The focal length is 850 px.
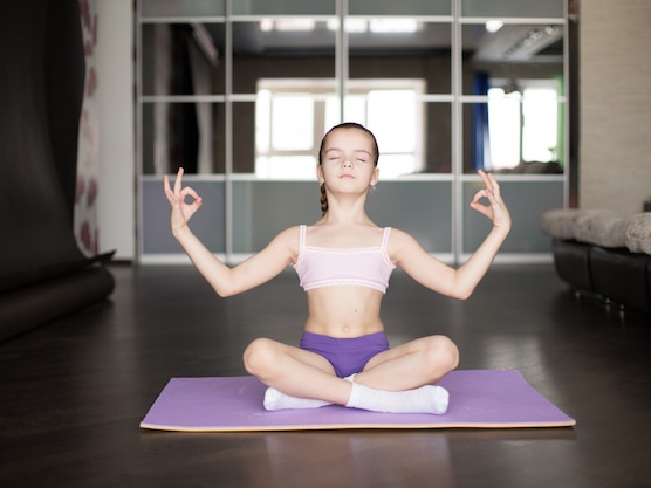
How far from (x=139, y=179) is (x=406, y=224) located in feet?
7.50

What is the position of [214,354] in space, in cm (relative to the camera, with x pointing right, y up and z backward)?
(-40, -40, -306)

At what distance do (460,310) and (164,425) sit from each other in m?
2.44

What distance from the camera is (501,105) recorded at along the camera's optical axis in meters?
7.12

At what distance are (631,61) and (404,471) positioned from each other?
20.2 feet

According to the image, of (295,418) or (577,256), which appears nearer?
(295,418)

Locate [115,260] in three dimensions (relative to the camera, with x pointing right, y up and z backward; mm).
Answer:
(-1751, -137, -7104)

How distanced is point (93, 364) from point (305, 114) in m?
4.53

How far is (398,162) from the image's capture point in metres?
7.15

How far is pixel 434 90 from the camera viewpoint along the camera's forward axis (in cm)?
715

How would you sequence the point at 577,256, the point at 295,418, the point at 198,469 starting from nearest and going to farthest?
the point at 198,469
the point at 295,418
the point at 577,256

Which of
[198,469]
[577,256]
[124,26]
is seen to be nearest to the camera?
[198,469]

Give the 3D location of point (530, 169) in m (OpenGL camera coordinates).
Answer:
(1.72, 0.63, -7.14)

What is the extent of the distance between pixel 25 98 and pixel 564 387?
3.01 m

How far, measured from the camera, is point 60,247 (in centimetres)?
429

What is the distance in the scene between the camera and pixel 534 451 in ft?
5.89

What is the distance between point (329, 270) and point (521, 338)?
1420 millimetres

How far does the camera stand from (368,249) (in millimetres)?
2201

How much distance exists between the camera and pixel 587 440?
6.16 ft

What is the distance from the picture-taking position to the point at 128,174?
7.07 meters

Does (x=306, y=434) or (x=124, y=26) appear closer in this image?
(x=306, y=434)

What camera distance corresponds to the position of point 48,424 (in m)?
2.08

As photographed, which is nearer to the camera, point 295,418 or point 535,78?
point 295,418
